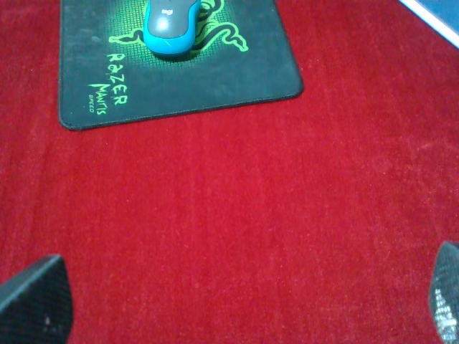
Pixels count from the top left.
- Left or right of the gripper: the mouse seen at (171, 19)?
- left
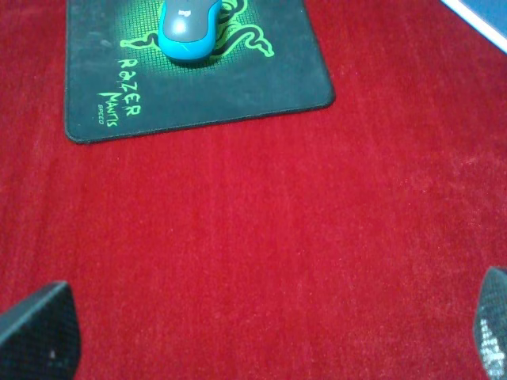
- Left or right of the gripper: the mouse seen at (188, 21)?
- left
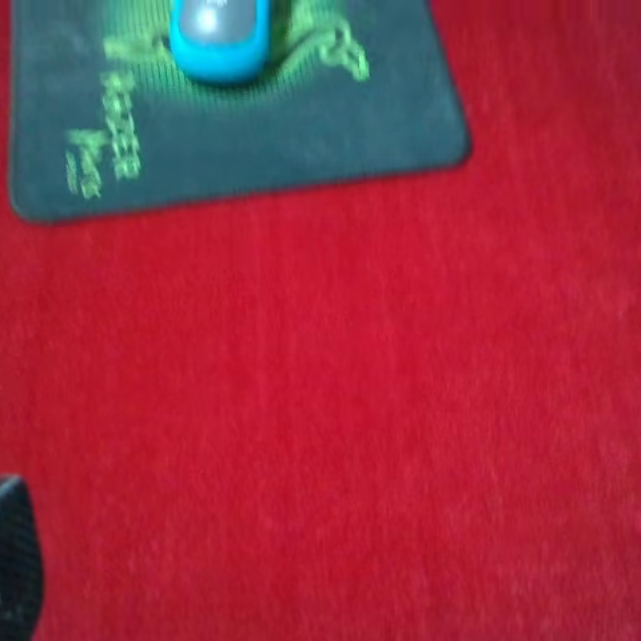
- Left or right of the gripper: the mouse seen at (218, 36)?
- left
